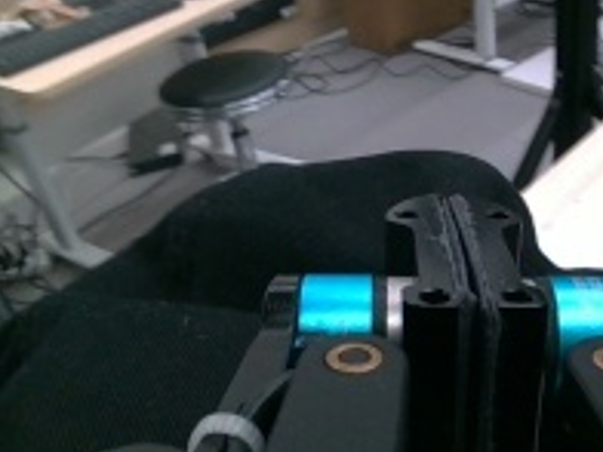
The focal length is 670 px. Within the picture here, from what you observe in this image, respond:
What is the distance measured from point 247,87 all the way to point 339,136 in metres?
0.78

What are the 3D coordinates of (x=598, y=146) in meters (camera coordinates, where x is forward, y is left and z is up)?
(0.799, -0.373, 0.101)

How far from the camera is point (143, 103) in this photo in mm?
2588

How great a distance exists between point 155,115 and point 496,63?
1301mm

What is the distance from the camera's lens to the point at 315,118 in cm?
242.6

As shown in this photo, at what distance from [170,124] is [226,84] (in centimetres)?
95.3

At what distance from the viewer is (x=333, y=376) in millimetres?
69

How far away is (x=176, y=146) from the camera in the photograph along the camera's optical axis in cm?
234.3

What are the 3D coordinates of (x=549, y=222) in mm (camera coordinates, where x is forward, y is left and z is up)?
(683, -263, 3)

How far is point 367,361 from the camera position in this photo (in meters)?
0.07

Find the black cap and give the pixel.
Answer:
(115, 361)

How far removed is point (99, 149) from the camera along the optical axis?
8.335 ft

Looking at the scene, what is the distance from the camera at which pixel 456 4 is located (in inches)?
112.14

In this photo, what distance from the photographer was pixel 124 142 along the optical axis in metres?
2.55

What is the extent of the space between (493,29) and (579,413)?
8.512ft

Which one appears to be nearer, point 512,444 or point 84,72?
point 512,444

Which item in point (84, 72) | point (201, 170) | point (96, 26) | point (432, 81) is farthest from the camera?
point (432, 81)

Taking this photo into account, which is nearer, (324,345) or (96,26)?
(324,345)
